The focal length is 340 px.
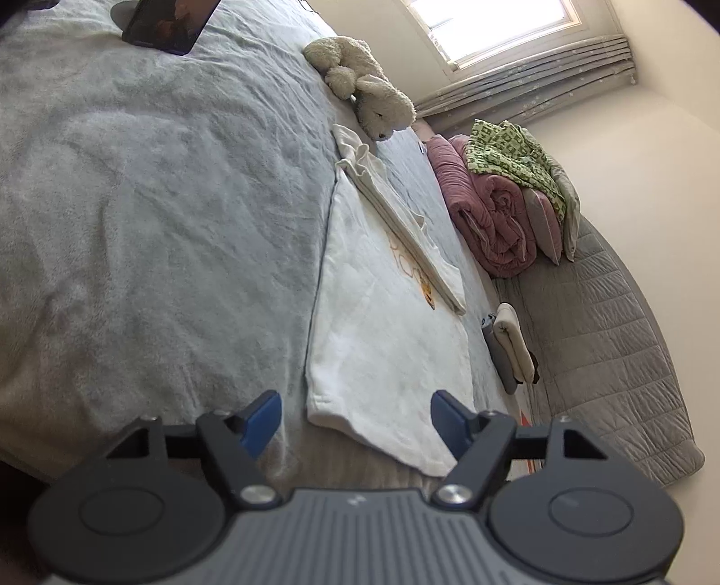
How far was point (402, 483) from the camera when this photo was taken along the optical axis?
9.14 inches

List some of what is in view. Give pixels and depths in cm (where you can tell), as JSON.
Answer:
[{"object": "plush dog", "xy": [360, 85], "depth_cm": 53.2}, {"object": "phone", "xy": [166, 22]}, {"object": "grey mattress cover", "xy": [620, 341], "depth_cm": 100.7}, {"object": "bedspread", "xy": [134, 202], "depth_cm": 12.8}]

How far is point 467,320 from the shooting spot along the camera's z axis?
2.236ft

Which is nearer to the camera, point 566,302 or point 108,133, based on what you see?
point 108,133

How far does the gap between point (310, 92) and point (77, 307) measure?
0.464m

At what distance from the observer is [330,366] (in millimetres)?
213

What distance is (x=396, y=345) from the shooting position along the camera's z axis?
31.1 centimetres

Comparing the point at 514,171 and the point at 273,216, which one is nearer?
the point at 273,216

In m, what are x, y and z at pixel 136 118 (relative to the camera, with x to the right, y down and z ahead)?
(-0.128, -0.116, 0.139)

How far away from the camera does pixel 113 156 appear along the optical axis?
0.397ft

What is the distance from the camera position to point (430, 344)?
399mm

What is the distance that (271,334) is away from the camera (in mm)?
182

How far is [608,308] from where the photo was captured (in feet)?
3.641

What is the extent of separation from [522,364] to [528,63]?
2365 mm

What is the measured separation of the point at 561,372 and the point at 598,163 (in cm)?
151.9

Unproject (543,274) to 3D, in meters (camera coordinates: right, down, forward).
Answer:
(0.837, -0.190, 1.330)

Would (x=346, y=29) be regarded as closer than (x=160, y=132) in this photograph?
No
